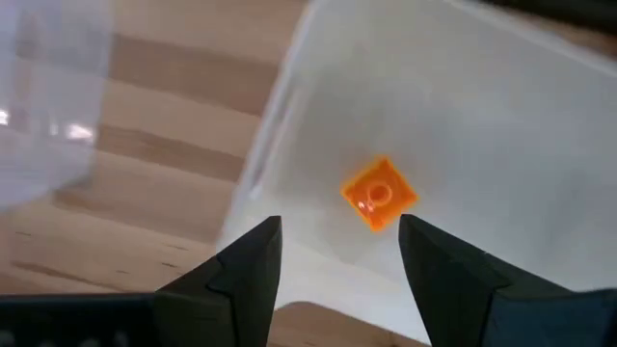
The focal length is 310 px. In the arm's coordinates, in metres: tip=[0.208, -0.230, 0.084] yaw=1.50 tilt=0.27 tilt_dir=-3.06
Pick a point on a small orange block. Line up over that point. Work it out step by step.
Small orange block: at (378, 194)
Going straight down, the gripper lands at: (336, 188)
Offset right in the picture ≈ 0.022 m
Offset up in the picture ≈ 0.001 m
Picture right, in the arm's axes = (cos(yaw), sin(yaw)) = (cos(1.50), sin(1.50)) = (0.071, 0.997)
Picture up, in the arm's axes = (-sin(yaw), cos(yaw)) = (-0.997, 0.071)
Move = offset right · picture right + offset up · picture up = 0.022 · (0.071, 0.997) + 0.001 · (-0.997, 0.071) = (0.001, 0.022) m
Target = tip + move = (0.208, -0.230) + (0.001, 0.022) = (0.209, -0.208) m
Length of the move = √(0.001² + 0.022²) = 0.022 m
Lined up to begin with (within 0.02 m)? 0.022 ≥ 0.02, so no
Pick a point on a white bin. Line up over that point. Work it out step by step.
White bin: at (501, 136)
Going straight down, the gripper lands at: (336, 188)
Offset right in the picture ≈ 0.103 m
Offset up in the picture ≈ 0.034 m
Picture right, in the arm's axes = (cos(yaw), sin(yaw)) = (cos(1.50), sin(1.50)) = (0.071, 0.997)
Picture up, in the arm's axes = (-sin(yaw), cos(yaw)) = (-0.997, 0.071)
Move = offset right · picture right + offset up · picture up = 0.103 · (0.071, 0.997) + 0.034 · (-0.997, 0.071) = (-0.027, 0.105) m
Target = tip + move = (0.208, -0.230) + (-0.027, 0.105) = (0.181, -0.125) m
Length of the move = √((-0.027)² + 0.105²) = 0.108 m
Lined up to begin with (within 0.02 m)? 0.108 ≥ 0.02, so no
